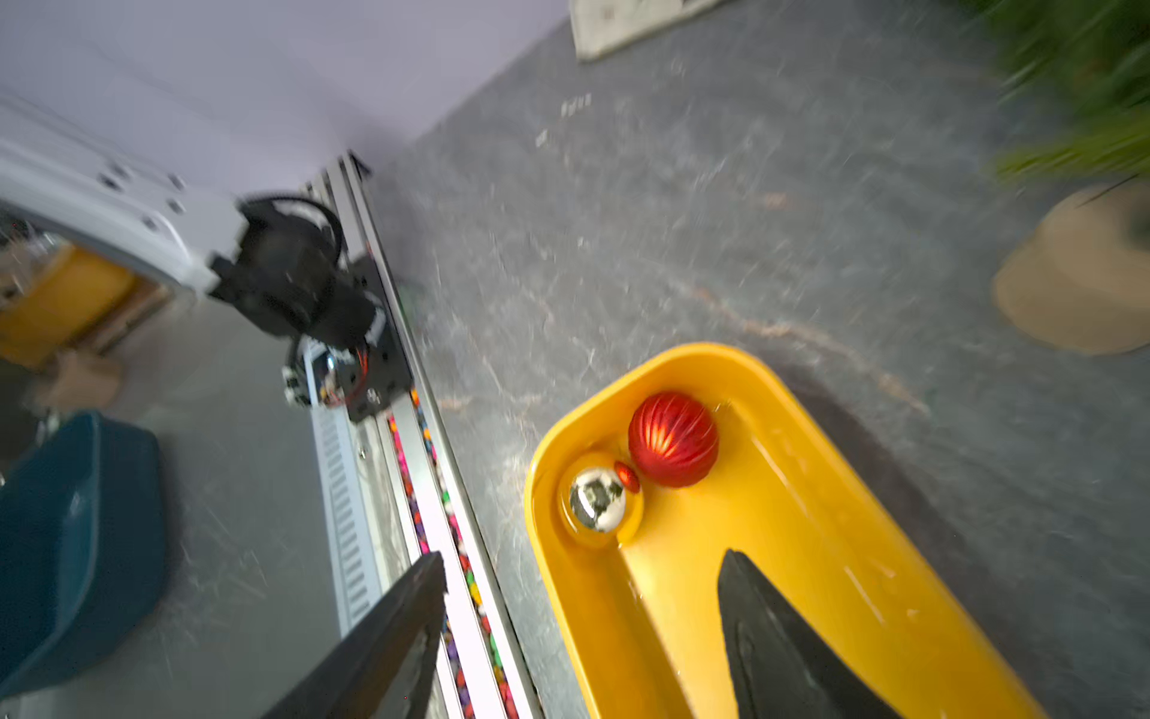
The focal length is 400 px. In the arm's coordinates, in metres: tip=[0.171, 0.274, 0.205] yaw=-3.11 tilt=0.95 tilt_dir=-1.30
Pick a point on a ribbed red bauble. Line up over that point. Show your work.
Ribbed red bauble: pixel (672, 440)
Spot straight below the gripper: (675, 566)
Error right in the image ≈ 0.011 m
Error up in the image ≈ 0.064 m
Image right, in the arm's axes = (cos(yaw), sin(yaw)) = (cos(-3.11), sin(-3.11)) = (-1.000, -0.032)
Image up, in the arm's axes = (-sin(yaw), cos(yaw)) = (0.032, -1.000)
Move = error right · image right + error up · image up = 0.011 · (-1.000, -0.032) + 0.064 · (0.032, -1.000) = (-0.009, -0.064) m
Target = tip + move = (0.171, 0.274) + (-0.009, -0.064) = (0.162, 0.210) m
Length of the move = √((-0.009)² + (-0.064)²) = 0.065 m
Lined up to begin with (within 0.02 m)? 0.065 ≥ 0.02, so no
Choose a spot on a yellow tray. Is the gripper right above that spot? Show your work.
Yellow tray: pixel (809, 530)
Spot straight below the gripper: (675, 566)
Error right in the image ≈ 0.083 m
Error up in the image ≈ 0.019 m
Image right, in the arm's axes = (cos(yaw), sin(yaw)) = (cos(-3.11), sin(-3.11)) = (-1.000, -0.032)
Image up, in the arm's axes = (-sin(yaw), cos(yaw)) = (0.032, -1.000)
Move = error right · image right + error up · image up = 0.083 · (-1.000, -0.032) + 0.019 · (0.032, -1.000) = (-0.082, -0.022) m
Target = tip + move = (0.171, 0.274) + (-0.082, -0.022) = (0.089, 0.252) m
Length of the move = √((-0.082)² + (-0.022)²) = 0.085 m
Lined up (within 0.02 m)? 0.085 ≥ 0.02, so no
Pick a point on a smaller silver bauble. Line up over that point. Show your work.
Smaller silver bauble: pixel (598, 499)
Spot straight below the gripper: (675, 566)
Error right in the image ≈ -0.038 m
Error up in the image ≈ 0.034 m
Image right, in the arm's axes = (cos(yaw), sin(yaw)) = (cos(-3.11), sin(-3.11)) = (-1.000, -0.032)
Image up, in the arm's axes = (-sin(yaw), cos(yaw)) = (0.032, -1.000)
Move = error right · image right + error up · image up = -0.038 · (-1.000, -0.032) + 0.034 · (0.032, -1.000) = (0.039, -0.033) m
Target = tip + move = (0.171, 0.274) + (0.039, -0.033) = (0.210, 0.241) m
Length of the move = √(0.039² + (-0.033)²) = 0.051 m
Lined up to begin with (within 0.02 m)? 0.051 ≥ 0.02, so no
